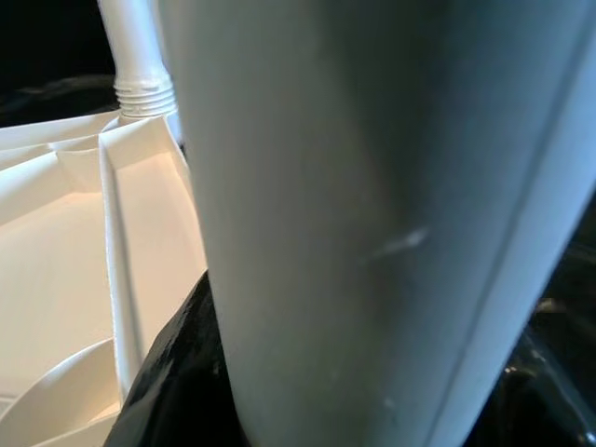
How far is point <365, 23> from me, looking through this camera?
About 1.6 in from the camera.
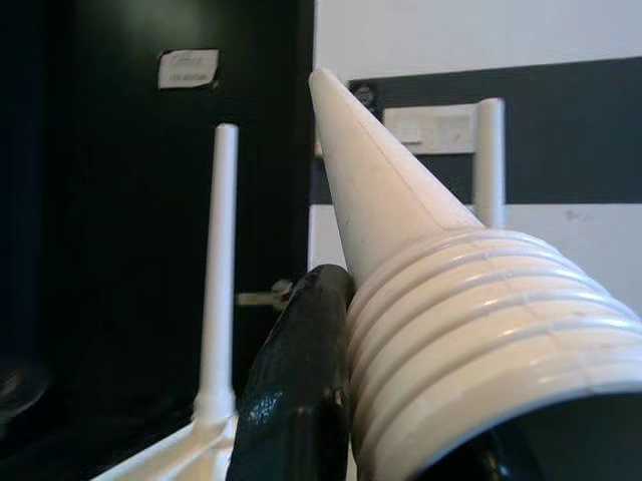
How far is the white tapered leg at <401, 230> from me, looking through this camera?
About 3.1 in from the camera.
